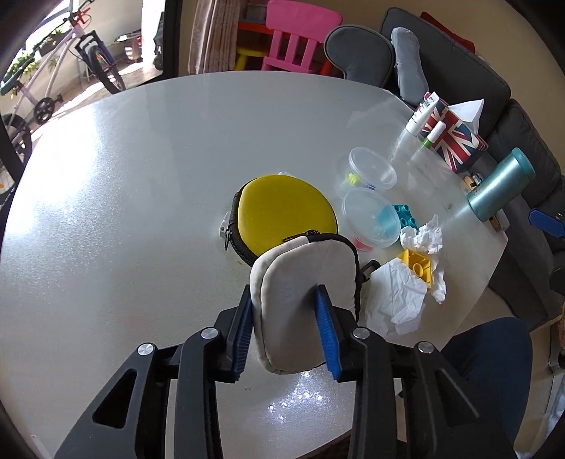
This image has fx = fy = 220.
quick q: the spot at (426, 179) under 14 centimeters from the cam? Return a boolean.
false
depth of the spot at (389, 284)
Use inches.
approx. 5.5 inches
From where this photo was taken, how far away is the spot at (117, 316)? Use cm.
approx. 11.5 centimeters
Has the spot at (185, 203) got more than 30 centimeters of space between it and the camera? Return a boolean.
false
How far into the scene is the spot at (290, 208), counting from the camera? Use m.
approx. 0.144 meters
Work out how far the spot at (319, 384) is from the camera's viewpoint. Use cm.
approx. 12.8 centimeters
